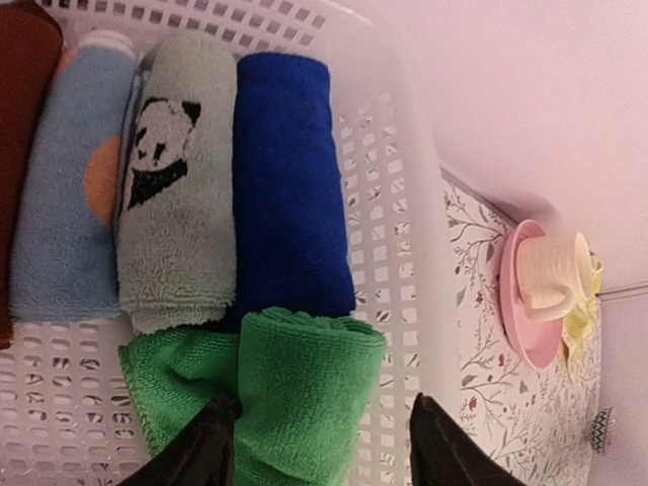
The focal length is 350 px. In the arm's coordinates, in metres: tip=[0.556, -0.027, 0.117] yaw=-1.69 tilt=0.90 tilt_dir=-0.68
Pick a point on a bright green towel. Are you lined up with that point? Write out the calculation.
Bright green towel: at (309, 370)
Spot straight below the gripper: (298, 404)
Gap right in the picture ≈ 0.003 m
Gap up in the picture ≈ 0.011 m
Picture right, in the arm's axes = (cos(yaw), sin(yaw)) = (cos(-1.69), sin(-1.69)) = (-0.119, -0.993)
Picture up, in the arm's axes = (-sin(yaw), cos(yaw)) = (0.993, -0.119)
Move = gap right * picture right + gap up * picture up = 0.003 * (-0.119, -0.993) + 0.011 * (0.993, -0.119) = (0.011, -0.004) m
New position = tip + move = (0.556, -0.027) + (0.011, -0.004) = (0.567, -0.031) m
Length of the move = sqrt(0.011^2 + (-0.004)^2) = 0.012 m
Lined up (within 0.02 m)? 0.012 < 0.02, so yes
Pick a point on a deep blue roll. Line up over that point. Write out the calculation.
Deep blue roll: at (289, 207)
Spot straight below the gripper: (298, 404)
Gap right in the picture ≈ 0.009 m (measured in the arm's xy plane; from this camera angle, the point appears left of the landing spot)
Gap up in the picture ≈ 0.079 m
Picture right, in the arm's axes = (cos(yaw), sin(yaw)) = (cos(-1.69), sin(-1.69)) = (-0.119, -0.993)
Picture up, in the arm's axes = (-sin(yaw), cos(yaw)) = (0.993, -0.119)
Move = gap right * picture right + gap up * picture up = 0.009 * (-0.119, -0.993) + 0.079 * (0.993, -0.119) = (0.077, -0.018) m
New position = tip + move = (0.556, -0.027) + (0.077, -0.018) = (0.633, -0.045) m
Length of the move = sqrt(0.077^2 + (-0.018)^2) = 0.079 m
Lined up before the move (within 0.02 m)? 0.079 >= 0.02, so no
